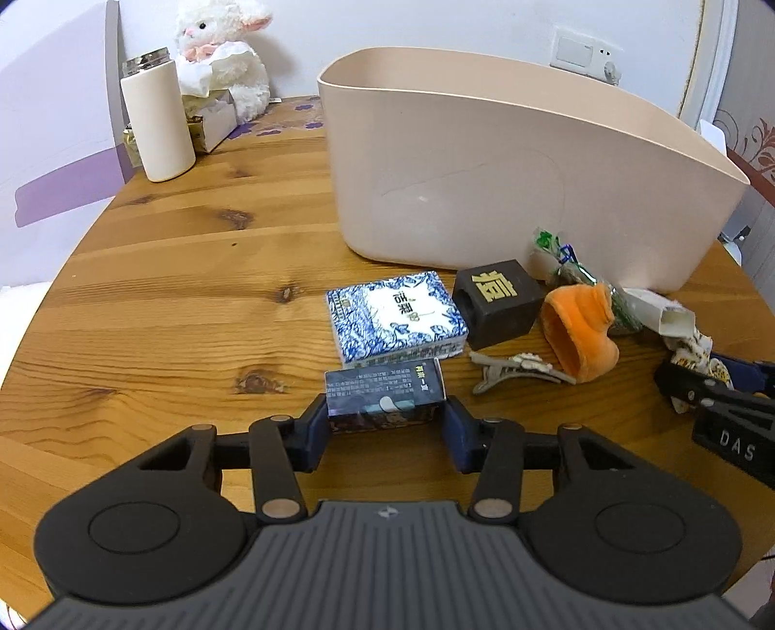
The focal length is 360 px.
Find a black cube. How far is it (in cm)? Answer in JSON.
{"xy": [499, 303], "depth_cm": 17.4}
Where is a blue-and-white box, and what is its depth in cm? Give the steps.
Location: (395, 322)
Endpoints: (334, 334), (458, 310)
Size in the image = sqrt((458 - 334)^2 + (334 - 310)^2) = 126 px
Actual size ≈ 6.4 cm
Depth = focal length * actual size / size in the image = 360 * 6.4 / 126 = 18.3 cm
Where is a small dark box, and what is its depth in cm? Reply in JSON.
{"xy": [384, 394], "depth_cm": 14.3}
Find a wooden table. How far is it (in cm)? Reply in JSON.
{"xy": [170, 301], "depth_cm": 21.5}
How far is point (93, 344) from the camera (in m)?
0.188
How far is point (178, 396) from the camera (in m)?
0.169
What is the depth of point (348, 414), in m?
0.137
